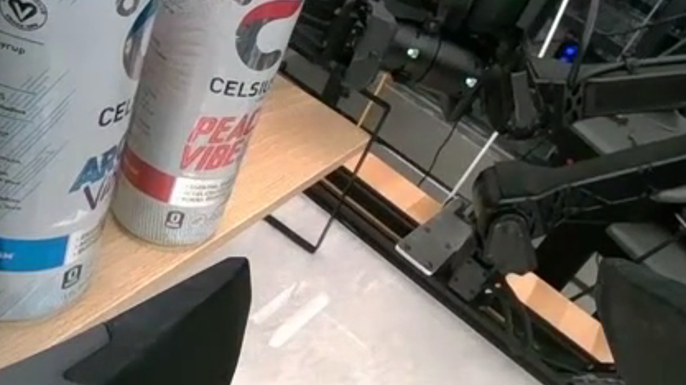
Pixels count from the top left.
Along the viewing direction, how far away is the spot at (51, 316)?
~22.3cm
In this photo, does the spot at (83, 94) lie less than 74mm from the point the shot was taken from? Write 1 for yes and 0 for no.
0
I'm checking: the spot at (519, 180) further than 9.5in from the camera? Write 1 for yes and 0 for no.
1
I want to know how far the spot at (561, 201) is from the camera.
~47.5cm
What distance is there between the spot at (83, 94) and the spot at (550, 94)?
~35.9cm
